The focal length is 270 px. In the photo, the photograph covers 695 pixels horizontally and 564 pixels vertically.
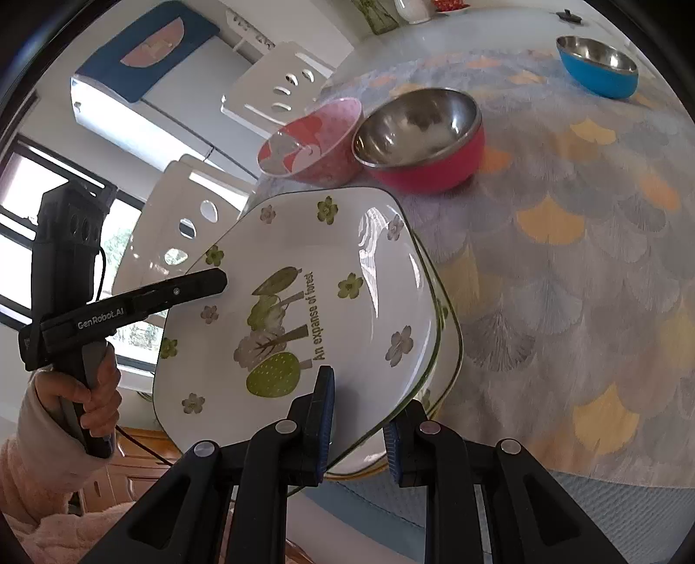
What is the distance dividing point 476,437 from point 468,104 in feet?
0.80

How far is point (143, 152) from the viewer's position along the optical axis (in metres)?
0.82

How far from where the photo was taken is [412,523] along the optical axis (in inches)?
5.41

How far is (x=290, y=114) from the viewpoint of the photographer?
1.723ft

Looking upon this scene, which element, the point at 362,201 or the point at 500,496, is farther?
the point at 362,201

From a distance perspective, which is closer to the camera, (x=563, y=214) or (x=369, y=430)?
(x=369, y=430)

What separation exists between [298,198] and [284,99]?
0.58 meters

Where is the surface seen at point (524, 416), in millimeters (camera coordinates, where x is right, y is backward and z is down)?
(106, -126, 66)

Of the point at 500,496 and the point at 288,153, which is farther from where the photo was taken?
the point at 288,153

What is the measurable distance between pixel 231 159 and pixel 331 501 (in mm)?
1114

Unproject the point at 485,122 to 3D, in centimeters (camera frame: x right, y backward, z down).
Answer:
(14.1, -20.1, -19.2)

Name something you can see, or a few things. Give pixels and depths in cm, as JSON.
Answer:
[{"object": "pink ceramic bowl", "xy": [312, 138], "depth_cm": 30.5}]

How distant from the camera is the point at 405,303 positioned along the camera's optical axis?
109 mm

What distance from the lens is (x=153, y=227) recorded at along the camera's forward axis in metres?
0.40

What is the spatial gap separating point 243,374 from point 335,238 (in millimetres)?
101

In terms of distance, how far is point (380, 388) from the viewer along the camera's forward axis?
9.6 cm

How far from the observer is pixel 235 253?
188mm

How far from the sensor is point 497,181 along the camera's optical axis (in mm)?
180
